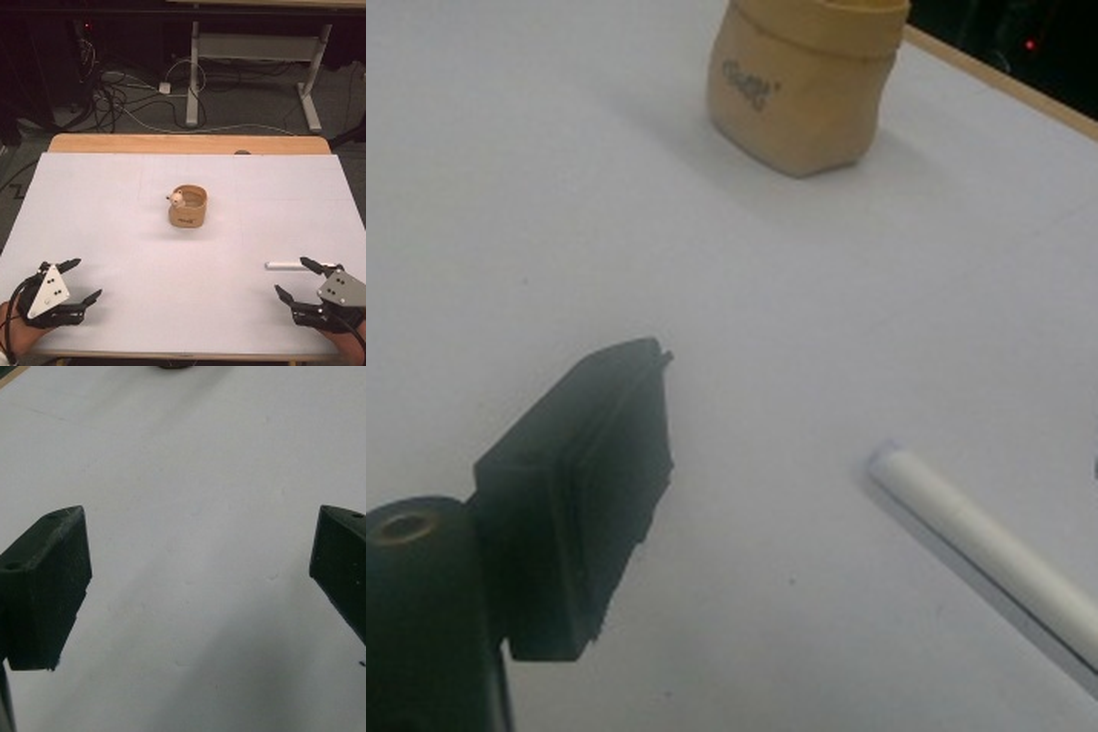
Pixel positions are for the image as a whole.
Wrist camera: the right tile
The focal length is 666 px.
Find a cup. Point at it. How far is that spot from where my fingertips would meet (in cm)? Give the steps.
Where the fingertips would meet: pixel (884, 404), depth ≈ 11.2 cm
Cup: pixel (803, 80), depth ≈ 27.8 cm
Ahead = object depth - fingertip depth = 27.8 - 11.2 = 16.6 cm
Right of the fingertips ≈ -2.1 cm
Down from the fingertips ≈ -12.6 cm
Distance = √(ahead² + right² + down²) = √(16.6² + (-2.1)² + (-12.6)²) = 20.9 cm
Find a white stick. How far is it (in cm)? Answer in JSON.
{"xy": [1038, 599], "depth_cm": 17.2}
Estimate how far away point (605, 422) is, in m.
0.074
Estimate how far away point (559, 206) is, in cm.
25.2
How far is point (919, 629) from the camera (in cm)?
16.3
